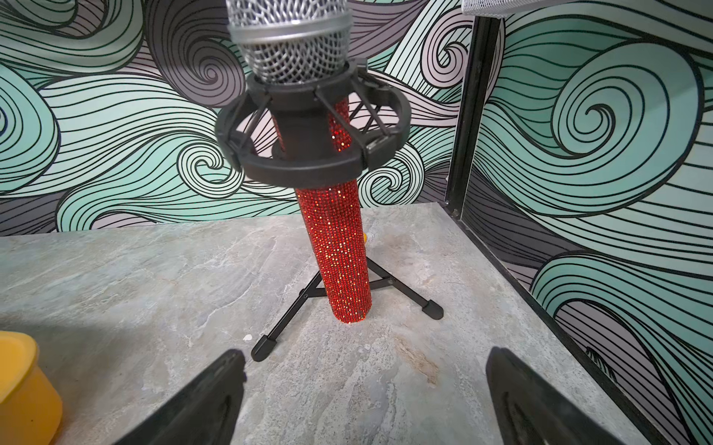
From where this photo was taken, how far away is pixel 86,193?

Estimated at 0.444 meters.

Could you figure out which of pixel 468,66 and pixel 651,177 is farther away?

Pixel 468,66 is the more distant one.

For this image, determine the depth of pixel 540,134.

I'd say 0.337 meters.

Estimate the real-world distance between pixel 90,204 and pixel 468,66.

Looks like 0.712 meters.

